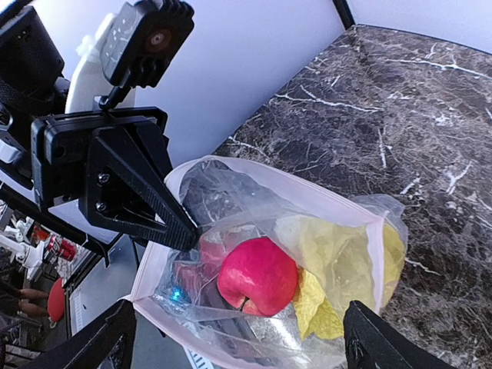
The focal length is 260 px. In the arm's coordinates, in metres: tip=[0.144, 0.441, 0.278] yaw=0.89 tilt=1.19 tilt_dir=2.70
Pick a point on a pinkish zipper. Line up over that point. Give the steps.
Pinkish zipper: at (307, 189)
Spot straight below the gripper: (334, 337)
Gap right in the picture ≈ 0.031 m, ignoring height (the point only appears left of the landing spot because of the viewpoint)
Gap up in the picture ≈ 0.062 m
Picture right, in the arm's axes = (cos(yaw), sin(yaw)) = (cos(0.89), sin(0.89)) = (0.629, 0.777)
Picture up, in the arm's axes = (-sin(yaw), cos(yaw)) = (-0.777, 0.629)
Move = gap right × picture right + gap up × picture up = 0.031 × (0.629, 0.777) + 0.062 × (-0.777, 0.629) = (-0.029, 0.063) m
New position = tip + move = (0.144, 0.441) + (-0.029, 0.063) = (0.115, 0.504) m
Distance to move = √((-0.029)² + 0.063²) = 0.069 m
Already lined up (within 0.02 m)? 0.069 ≥ 0.02, so no
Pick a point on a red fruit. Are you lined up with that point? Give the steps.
Red fruit: at (258, 275)
Spot straight below the gripper: (334, 337)
Gap right in the picture ≈ -0.044 m
Gap up in the picture ≈ 0.057 m
Picture right, in the arm's axes = (cos(yaw), sin(yaw)) = (cos(0.89), sin(0.89)) = (0.629, 0.777)
Picture up, in the arm's axes = (-sin(yaw), cos(yaw)) = (-0.777, 0.629)
Move = gap right × picture right + gap up × picture up = -0.044 × (0.629, 0.777) + 0.057 × (-0.777, 0.629) = (-0.072, 0.002) m
New position = tip + move = (0.144, 0.441) + (-0.072, 0.002) = (0.072, 0.443) m
Distance to move = √((-0.072)² + 0.002²) = 0.072 m
Lined up (within 0.02 m)? 0.072 ≥ 0.02, so no
